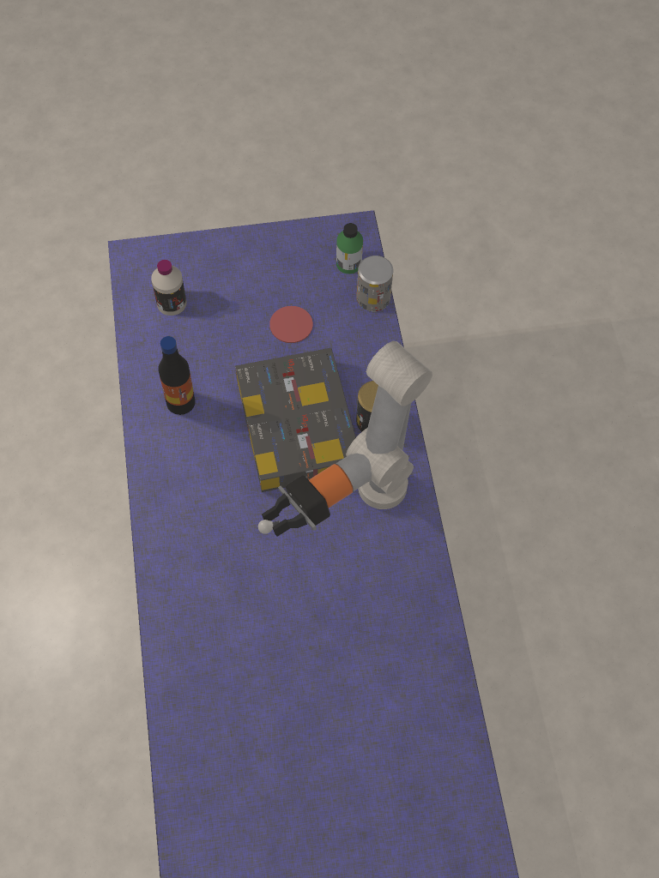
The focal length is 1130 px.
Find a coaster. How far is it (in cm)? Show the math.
Pixel: (291, 324)
Edge pixels: (269, 324), (312, 324)
Span in the image = 312 − 269 = 43 px
Real span ≈ 9.2 cm
Depth = focal length × real span ÷ span in the image = 1130 × 9.2 ÷ 43 = 241.8 cm
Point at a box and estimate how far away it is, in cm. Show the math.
Pixel: (294, 416)
Edge pixels: (248, 429), (347, 407)
Span in the image = √((347 − 248)² + (429 − 407)²) = 101 px
Real span ≈ 20.4 cm
Depth = focal length × real span ÷ span in the image = 1130 × 20.4 ÷ 101 = 228.2 cm
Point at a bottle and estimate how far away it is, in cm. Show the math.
Pixel: (349, 249)
Edge pixels: (336, 248), (362, 248)
Span in the image = 362 − 336 = 26 px
Real span ≈ 5.5 cm
Depth = focal length × real span ÷ span in the image = 1130 × 5.5 ÷ 26 = 239.0 cm
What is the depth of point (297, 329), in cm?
243.0
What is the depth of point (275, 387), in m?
2.302
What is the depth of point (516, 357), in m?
3.174
